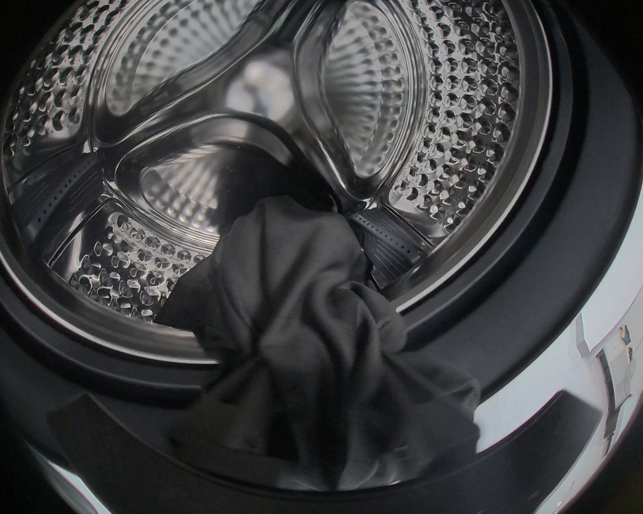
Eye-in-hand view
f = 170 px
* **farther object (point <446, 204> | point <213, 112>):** Point <446, 204>
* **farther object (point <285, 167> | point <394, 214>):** Point <394, 214>
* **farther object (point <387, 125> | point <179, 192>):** Point <387, 125>
